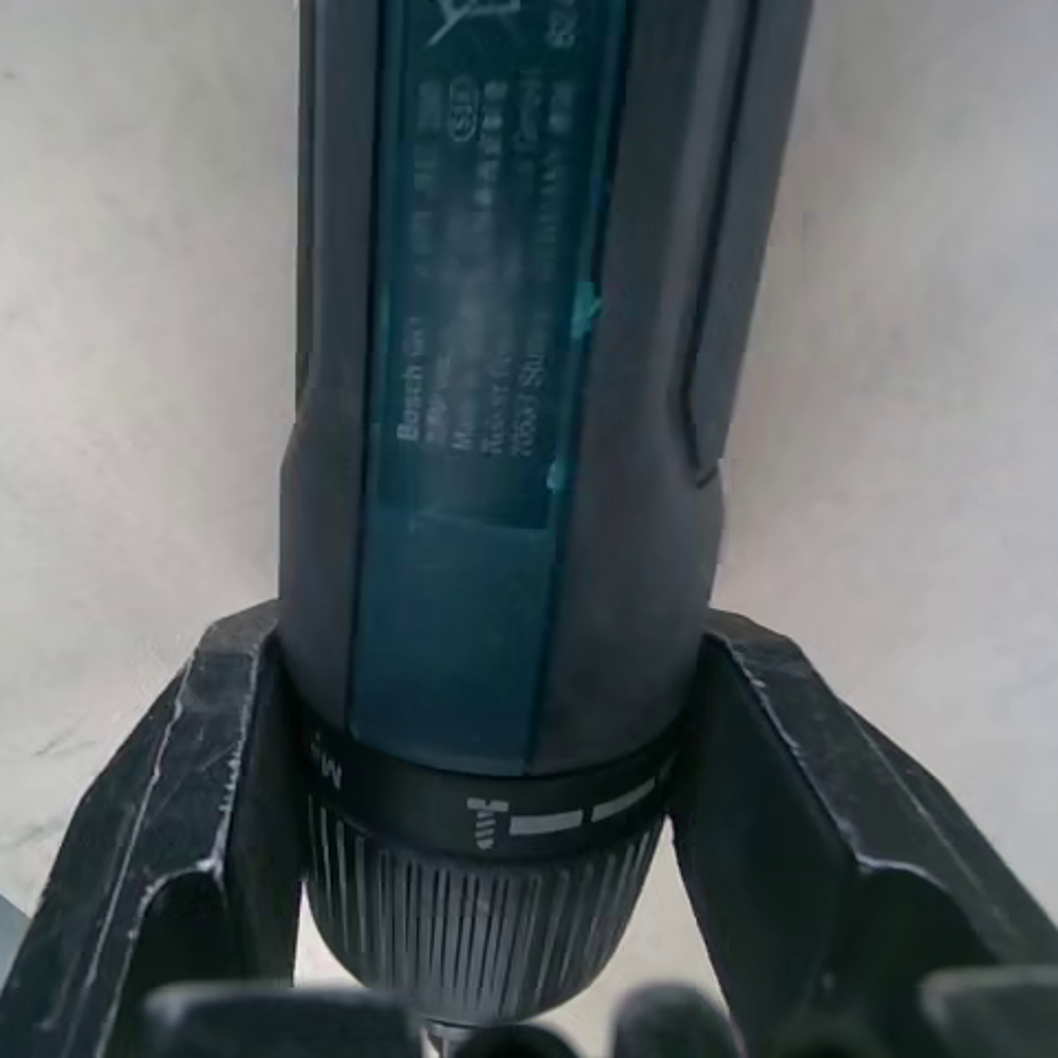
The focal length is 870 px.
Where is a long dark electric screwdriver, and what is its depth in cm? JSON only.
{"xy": [538, 177], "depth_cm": 5.6}
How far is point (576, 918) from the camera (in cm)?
7.8
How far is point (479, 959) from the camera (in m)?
0.077
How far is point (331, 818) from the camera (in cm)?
7.7
